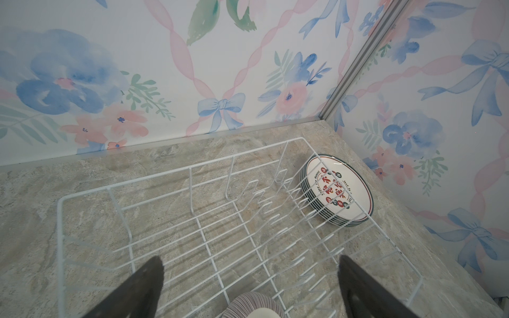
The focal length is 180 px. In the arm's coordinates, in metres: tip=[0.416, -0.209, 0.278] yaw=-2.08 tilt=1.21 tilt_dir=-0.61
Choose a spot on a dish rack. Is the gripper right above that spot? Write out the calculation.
Dish rack: at (223, 215)
Going straight down, the gripper lands at: (205, 312)
Gap right in the image ≈ 0.014 m
Gap up in the image ≈ 0.154 m
Image right, in the arm's axes = (cos(yaw), sin(yaw)) = (cos(-2.08), sin(-2.08)) = (-0.487, -0.873)
Image up, in the arm's axes = (-sin(yaw), cos(yaw)) = (0.873, -0.487)
Move = gap right × image right + gap up × image up = 0.014 × (-0.487, -0.873) + 0.154 × (0.873, -0.487) = (0.128, -0.087) m
Target = tip + move = (0.416, -0.209) + (0.128, -0.087) = (0.544, -0.296) m
Length of the move = √(0.128² + (-0.087)²) = 0.155 m
Lined up (within 0.02 m)? 0.155 ≥ 0.02, so no
